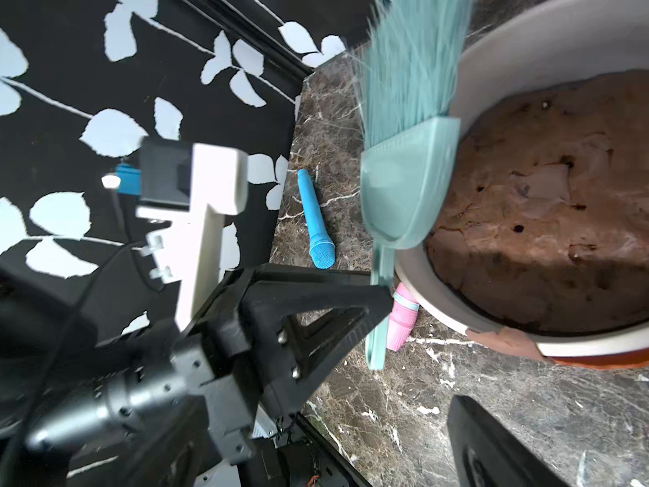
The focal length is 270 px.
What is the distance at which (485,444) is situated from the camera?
0.230 ft

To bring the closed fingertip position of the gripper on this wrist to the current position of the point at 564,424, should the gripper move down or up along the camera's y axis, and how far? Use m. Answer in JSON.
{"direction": "down", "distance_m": 0.107}

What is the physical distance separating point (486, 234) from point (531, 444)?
0.695 ft

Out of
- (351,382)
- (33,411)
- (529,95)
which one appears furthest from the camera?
(351,382)

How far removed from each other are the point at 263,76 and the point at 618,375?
2.568 ft

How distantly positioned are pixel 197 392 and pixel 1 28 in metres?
0.638

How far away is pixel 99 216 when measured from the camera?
0.510m

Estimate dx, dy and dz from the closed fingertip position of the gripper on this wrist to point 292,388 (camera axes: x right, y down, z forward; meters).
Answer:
(-0.017, 0.019, 0.049)

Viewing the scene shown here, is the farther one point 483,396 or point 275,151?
point 275,151

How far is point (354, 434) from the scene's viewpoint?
425mm

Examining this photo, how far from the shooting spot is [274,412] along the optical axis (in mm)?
143

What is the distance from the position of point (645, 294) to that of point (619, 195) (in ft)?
0.191

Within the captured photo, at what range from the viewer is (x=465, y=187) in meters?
0.254

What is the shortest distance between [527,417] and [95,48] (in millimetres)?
808

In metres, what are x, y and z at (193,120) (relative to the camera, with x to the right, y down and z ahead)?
(-0.284, -0.248, 0.595)

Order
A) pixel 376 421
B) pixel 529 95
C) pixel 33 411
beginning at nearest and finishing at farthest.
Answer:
pixel 33 411
pixel 529 95
pixel 376 421

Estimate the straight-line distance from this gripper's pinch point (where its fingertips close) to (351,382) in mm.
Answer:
393

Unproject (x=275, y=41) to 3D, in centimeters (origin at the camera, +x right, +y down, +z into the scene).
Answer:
(-11.8, -44.9, 66.2)

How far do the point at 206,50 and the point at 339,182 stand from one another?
0.399 meters

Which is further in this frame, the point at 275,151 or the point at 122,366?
the point at 275,151

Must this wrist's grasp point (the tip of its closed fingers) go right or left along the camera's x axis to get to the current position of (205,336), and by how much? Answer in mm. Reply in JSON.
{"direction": "left", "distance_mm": 54}

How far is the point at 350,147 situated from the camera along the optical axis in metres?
0.545

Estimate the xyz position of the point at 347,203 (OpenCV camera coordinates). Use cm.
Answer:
(4.4, -7.1, 52.6)

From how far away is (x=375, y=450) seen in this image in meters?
0.395

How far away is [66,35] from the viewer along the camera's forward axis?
46.1cm

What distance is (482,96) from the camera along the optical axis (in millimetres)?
237
